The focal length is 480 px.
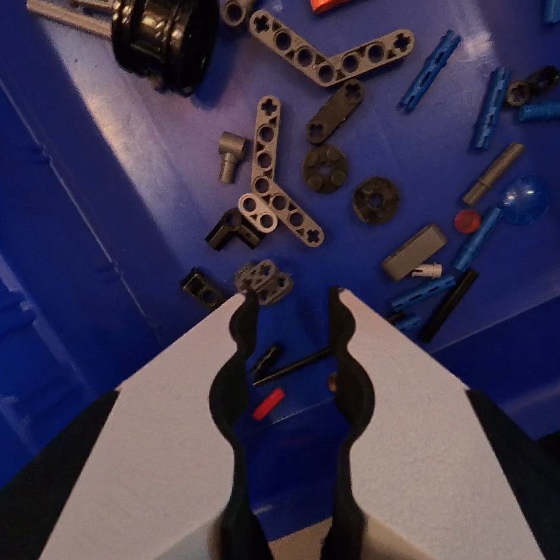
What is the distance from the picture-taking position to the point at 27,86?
7.07 inches

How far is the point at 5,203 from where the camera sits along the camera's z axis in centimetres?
15.3

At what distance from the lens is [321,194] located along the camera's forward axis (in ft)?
0.575

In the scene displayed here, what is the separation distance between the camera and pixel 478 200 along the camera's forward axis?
17.0 centimetres

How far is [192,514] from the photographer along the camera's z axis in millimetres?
66

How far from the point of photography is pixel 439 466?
0.073 metres

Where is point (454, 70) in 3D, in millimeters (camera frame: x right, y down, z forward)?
(57, -65, 164)

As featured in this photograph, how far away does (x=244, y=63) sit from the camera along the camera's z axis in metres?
0.171

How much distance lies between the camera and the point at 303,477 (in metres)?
0.148

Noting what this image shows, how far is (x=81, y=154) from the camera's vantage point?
7.15 inches

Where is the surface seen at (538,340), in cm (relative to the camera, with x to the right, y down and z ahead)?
(8.5, 2.1, 15.3)
